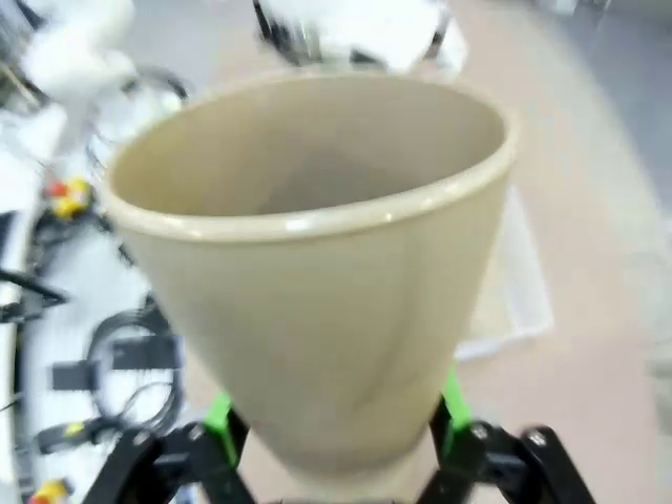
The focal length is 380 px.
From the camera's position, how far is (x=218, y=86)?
62.0 centimetres

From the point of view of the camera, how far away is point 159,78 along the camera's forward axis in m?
0.616

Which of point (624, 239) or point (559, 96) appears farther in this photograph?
point (559, 96)

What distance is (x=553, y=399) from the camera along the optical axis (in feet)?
1.244

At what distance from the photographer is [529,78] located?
548mm

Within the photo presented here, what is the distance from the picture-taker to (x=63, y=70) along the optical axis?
0.447m

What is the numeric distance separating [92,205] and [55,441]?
50.3cm

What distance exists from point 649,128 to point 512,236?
1.906m

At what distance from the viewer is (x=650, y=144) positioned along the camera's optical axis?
142.1 cm

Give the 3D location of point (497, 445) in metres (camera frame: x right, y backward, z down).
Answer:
(0.043, -0.089, 0.048)

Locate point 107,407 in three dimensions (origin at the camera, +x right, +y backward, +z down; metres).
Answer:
(-0.423, -0.584, 0.260)

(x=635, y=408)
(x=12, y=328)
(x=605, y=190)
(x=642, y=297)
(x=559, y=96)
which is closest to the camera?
(x=635, y=408)

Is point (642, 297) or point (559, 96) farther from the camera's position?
point (559, 96)

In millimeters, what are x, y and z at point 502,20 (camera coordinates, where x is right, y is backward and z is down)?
(340, -615, -505)

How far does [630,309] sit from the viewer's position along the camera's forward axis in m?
0.397

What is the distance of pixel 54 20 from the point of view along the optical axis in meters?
0.401

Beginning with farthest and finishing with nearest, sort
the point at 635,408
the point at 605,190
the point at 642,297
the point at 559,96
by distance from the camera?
1. the point at 559,96
2. the point at 605,190
3. the point at 642,297
4. the point at 635,408

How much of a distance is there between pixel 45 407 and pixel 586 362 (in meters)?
0.959

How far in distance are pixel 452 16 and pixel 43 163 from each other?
1029mm

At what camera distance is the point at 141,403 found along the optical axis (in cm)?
58.4

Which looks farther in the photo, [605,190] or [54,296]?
[54,296]

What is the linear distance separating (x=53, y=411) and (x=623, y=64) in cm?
300.0

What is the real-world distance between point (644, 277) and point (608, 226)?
0.091m
